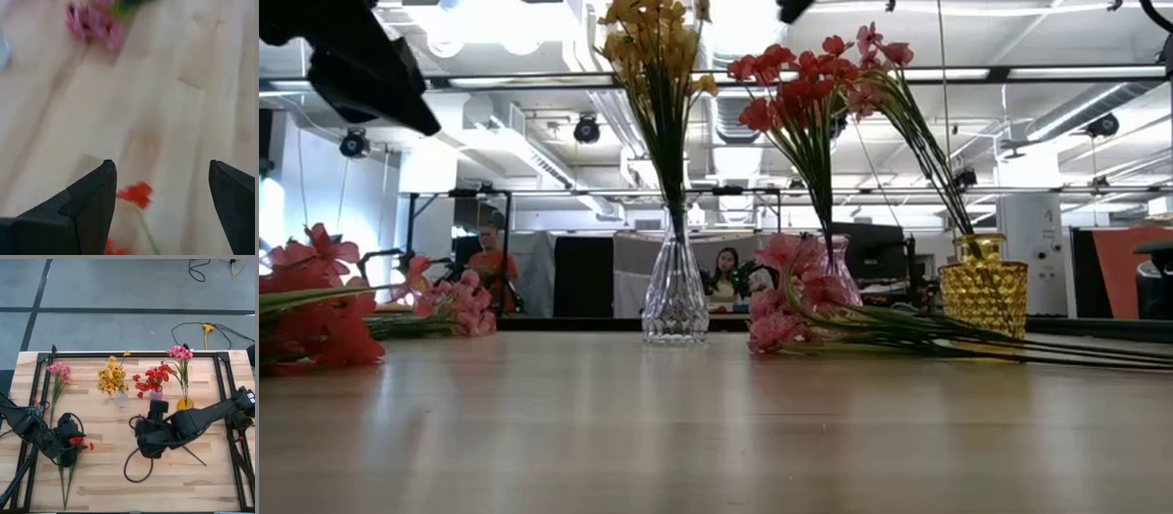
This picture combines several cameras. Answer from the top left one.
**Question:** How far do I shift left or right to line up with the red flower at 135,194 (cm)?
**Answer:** Left: 1.8 cm

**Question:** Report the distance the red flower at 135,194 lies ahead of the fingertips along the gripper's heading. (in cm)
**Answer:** ~11.3 cm

